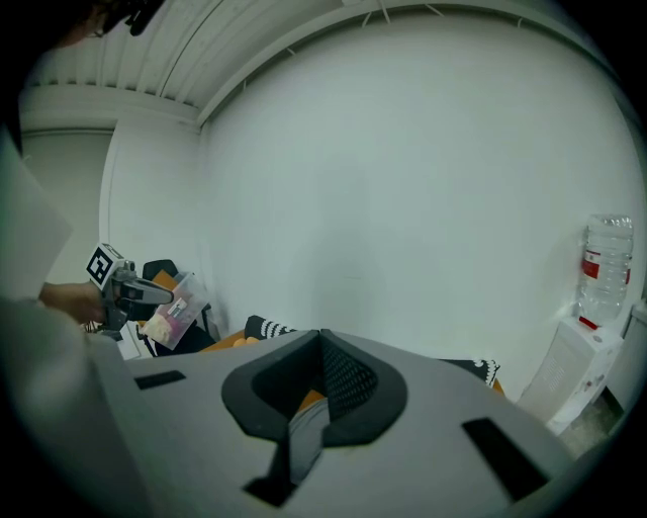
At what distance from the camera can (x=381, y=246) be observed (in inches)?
24.13

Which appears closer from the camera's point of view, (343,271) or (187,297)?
(343,271)

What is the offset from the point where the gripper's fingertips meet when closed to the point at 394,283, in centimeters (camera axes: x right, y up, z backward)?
(30.5, -6.1, -49.9)

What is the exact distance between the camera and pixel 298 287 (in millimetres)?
848

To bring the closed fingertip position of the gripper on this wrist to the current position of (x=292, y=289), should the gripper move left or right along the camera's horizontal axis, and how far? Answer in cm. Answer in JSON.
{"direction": "left", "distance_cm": 17.7}

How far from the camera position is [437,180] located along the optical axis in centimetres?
47.0

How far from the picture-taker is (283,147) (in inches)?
30.53

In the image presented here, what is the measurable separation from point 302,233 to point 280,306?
49.9 cm

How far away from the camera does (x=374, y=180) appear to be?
0.585 m

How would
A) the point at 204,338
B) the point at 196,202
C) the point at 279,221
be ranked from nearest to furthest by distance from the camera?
the point at 279,221 < the point at 204,338 < the point at 196,202

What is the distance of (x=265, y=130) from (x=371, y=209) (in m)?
0.923

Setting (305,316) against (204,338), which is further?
(204,338)

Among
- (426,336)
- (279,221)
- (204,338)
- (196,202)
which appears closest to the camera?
(426,336)

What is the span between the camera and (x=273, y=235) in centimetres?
88.8

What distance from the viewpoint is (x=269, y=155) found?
0.833 meters

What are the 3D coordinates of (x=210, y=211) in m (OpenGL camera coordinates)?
(-1.093, 0.434, -1.248)

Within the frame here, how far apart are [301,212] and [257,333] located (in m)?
0.873

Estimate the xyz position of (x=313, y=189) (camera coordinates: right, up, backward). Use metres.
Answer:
(-0.050, 0.334, -0.723)

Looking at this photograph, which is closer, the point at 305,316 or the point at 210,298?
the point at 305,316

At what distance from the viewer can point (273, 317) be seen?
39.24 inches

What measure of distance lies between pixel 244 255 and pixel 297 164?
73.3 cm

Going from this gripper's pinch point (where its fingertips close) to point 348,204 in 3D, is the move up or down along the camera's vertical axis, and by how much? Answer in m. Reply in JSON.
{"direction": "up", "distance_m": 0.284}

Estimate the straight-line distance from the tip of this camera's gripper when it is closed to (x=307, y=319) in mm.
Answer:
811

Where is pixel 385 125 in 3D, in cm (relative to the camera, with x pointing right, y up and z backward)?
(26.8, 56.9, -51.7)

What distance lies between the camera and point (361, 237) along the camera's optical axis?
0.648 meters

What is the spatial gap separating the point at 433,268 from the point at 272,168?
0.994m

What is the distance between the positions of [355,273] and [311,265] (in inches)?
9.12
